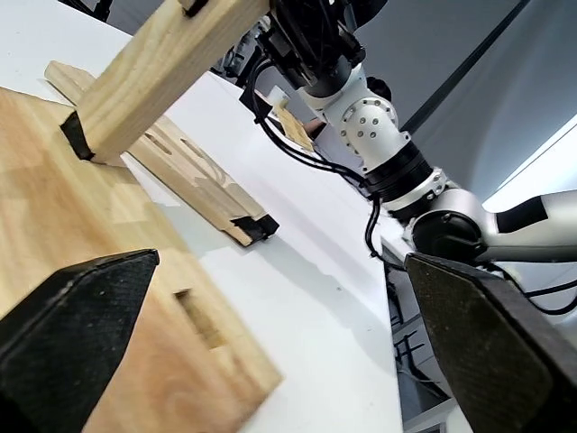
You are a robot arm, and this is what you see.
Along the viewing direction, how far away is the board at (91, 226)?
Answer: 0.153 m
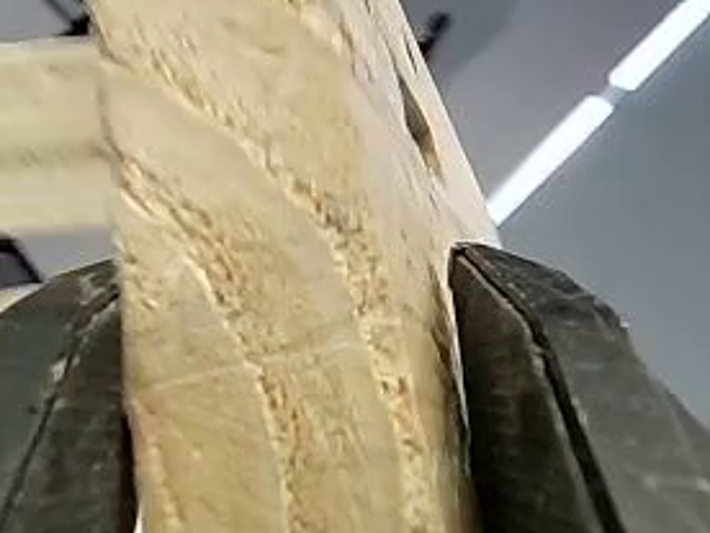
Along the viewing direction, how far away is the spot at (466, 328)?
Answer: 0.083 m
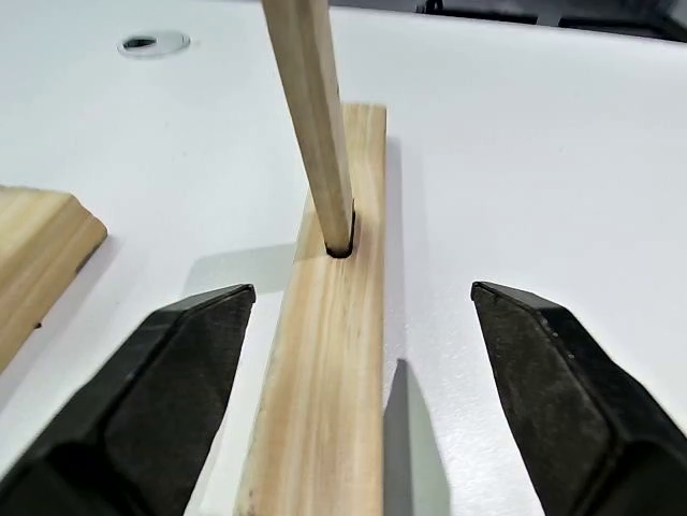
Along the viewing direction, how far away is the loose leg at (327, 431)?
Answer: 0.091 m
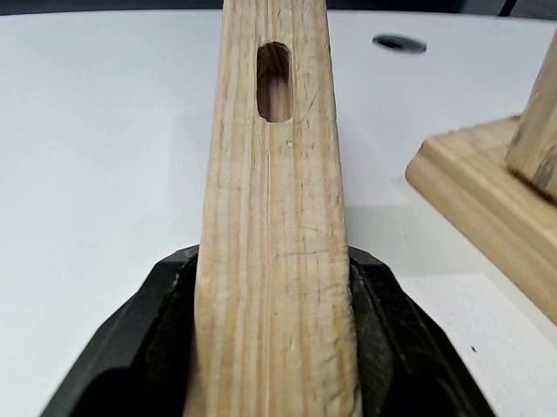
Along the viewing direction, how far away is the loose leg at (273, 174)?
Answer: 0.082 m
